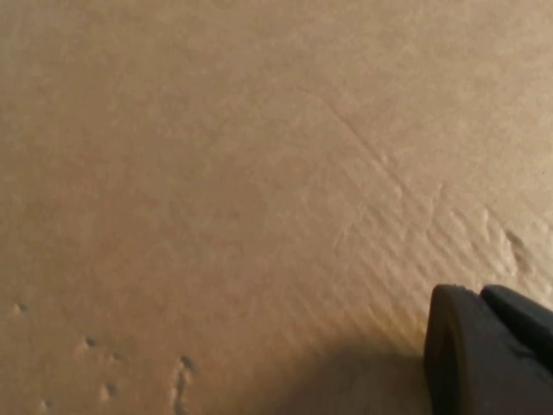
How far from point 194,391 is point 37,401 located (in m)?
0.032

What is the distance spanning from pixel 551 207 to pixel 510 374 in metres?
0.089

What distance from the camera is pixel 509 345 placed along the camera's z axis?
3.50 inches

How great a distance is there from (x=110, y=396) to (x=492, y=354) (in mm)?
77

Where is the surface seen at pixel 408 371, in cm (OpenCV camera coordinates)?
(3.2, 3.7, 12.3)

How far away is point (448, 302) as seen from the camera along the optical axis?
0.107m

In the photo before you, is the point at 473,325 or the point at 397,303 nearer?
the point at 473,325

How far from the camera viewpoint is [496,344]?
8.9cm

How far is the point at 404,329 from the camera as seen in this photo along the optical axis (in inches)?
5.05

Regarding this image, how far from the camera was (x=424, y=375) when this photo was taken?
0.408ft

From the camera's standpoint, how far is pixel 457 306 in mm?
104

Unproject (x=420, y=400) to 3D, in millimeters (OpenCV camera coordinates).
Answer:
(34, 42, 119)

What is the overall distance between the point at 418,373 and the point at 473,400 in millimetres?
51

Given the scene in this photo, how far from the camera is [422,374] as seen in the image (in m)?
0.124

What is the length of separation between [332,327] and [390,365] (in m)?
0.016

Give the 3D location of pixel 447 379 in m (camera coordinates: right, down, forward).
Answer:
(0.034, 0.032, 0.102)

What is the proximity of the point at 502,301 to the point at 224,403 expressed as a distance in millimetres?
62

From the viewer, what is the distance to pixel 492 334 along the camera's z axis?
0.092m

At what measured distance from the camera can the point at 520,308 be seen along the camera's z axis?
0.338 ft
